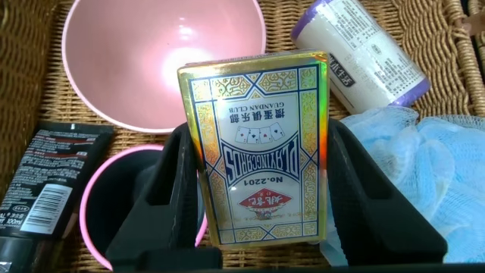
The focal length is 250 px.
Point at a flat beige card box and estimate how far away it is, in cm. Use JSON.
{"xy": [258, 148], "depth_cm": 11.2}
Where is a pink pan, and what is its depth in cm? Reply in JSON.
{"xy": [114, 198], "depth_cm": 19.6}
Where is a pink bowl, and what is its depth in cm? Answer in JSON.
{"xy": [164, 52], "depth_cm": 24.6}
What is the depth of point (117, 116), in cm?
17.6
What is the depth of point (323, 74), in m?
0.101
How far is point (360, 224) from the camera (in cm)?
8.1
